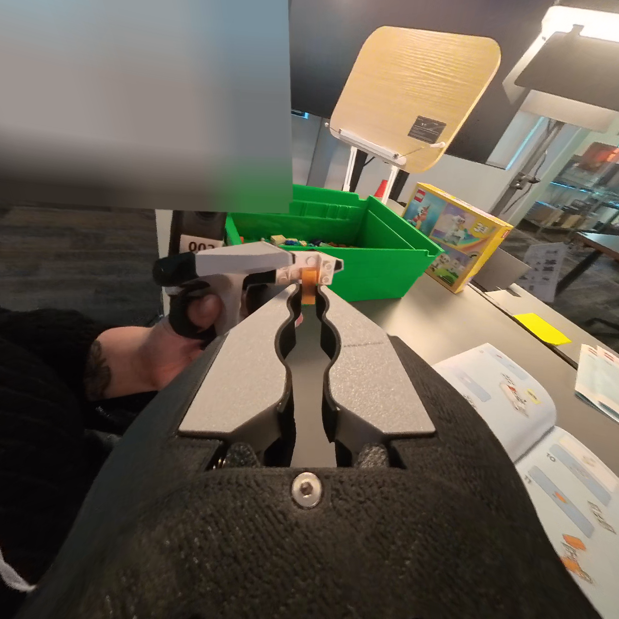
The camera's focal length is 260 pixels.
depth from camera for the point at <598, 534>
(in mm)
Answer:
231mm
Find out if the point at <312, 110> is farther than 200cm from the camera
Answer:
No
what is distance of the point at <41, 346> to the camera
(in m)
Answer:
0.199m
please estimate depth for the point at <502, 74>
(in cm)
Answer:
162.1cm
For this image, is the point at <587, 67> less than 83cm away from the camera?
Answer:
Yes
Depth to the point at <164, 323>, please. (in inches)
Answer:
7.4in
